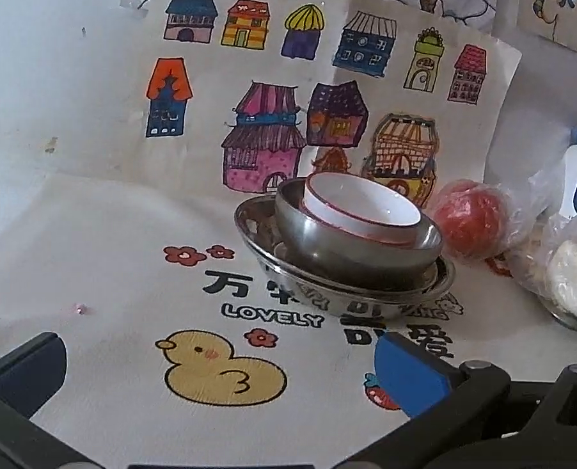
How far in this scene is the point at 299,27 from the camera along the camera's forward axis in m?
0.418

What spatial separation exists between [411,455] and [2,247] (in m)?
0.326

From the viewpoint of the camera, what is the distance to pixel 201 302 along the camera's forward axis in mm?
299

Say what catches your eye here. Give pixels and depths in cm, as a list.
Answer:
- cloth-covered tabletop (113, 293): 28.5 cm
- stainless steel bowl (356, 248): 29.7 cm
- shallow steel plate (343, 286): 28.5 cm

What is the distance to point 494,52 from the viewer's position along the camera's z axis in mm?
438

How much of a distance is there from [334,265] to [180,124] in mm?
235

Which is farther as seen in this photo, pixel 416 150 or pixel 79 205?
pixel 416 150

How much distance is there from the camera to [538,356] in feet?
1.018

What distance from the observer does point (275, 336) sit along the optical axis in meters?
0.281

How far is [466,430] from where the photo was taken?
2.91 inches

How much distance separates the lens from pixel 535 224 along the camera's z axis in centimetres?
43.7

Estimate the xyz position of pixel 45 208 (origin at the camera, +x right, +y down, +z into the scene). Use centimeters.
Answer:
(-20.6, -2.1, 37.0)

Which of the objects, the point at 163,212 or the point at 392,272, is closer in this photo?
the point at 392,272

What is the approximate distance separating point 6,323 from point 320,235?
194mm

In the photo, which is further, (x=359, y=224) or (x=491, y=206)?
(x=491, y=206)

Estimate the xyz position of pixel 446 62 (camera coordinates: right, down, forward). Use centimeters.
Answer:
(16.4, -17.1, 44.5)

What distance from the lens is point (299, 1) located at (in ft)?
1.340

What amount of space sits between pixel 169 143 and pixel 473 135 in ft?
1.042
